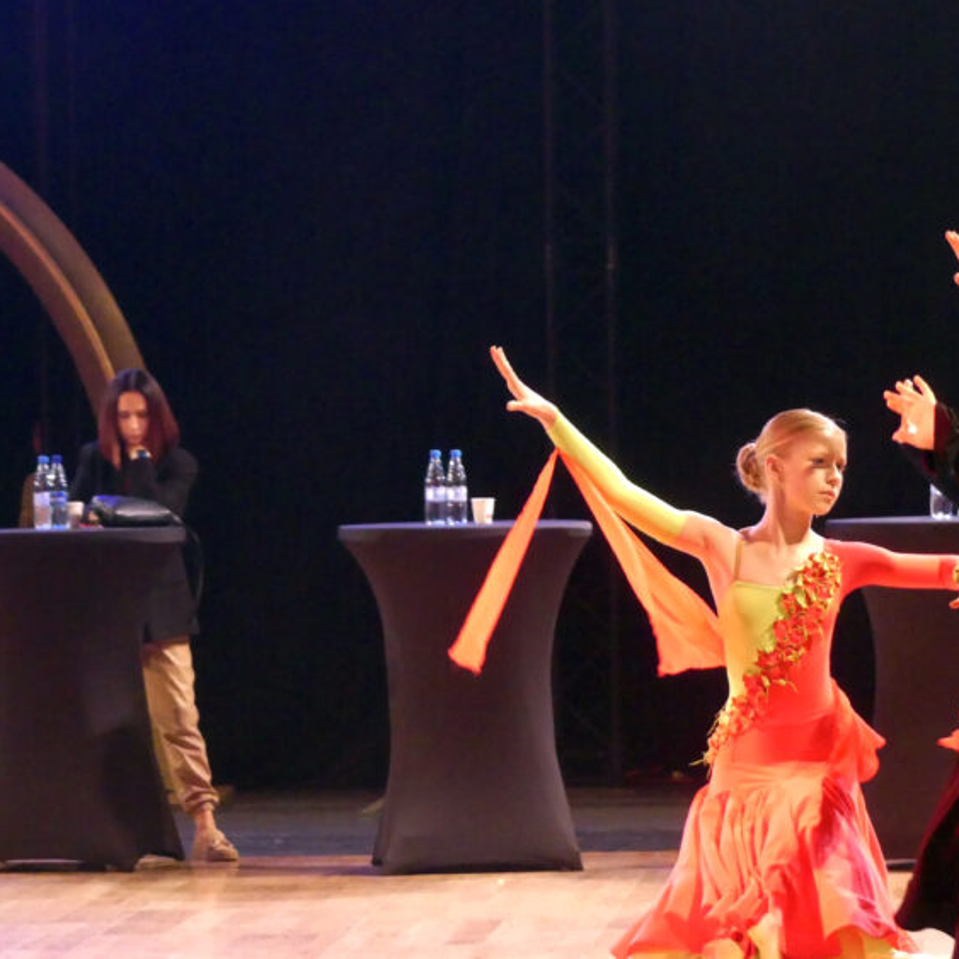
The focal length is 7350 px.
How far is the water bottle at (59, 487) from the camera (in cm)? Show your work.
Endpoints: (57, 454), (60, 528)
Real size ≈ 23.6 cm
Apparent size = sqrt((60 - 57)^2 + (528 - 454)^2) = 74 px
Depth = focal length * real size / apparent size = 7350 * 23.6 / 74 = 2344.1 cm
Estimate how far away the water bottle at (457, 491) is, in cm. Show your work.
Endpoints: (457, 449), (457, 524)
Real size ≈ 23.7 cm
Apparent size = 524 - 449 = 75 px
Depth = focal length * real size / apparent size = 7350 * 23.7 / 75 = 2322.6 cm
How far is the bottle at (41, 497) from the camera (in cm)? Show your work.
Endpoints: (40, 455), (42, 529)
Real size ≈ 23.8 cm
Apparent size = sqrt((42 - 40)^2 + (529 - 455)^2) = 74 px
Depth = focal length * real size / apparent size = 7350 * 23.8 / 74 = 2363.9 cm
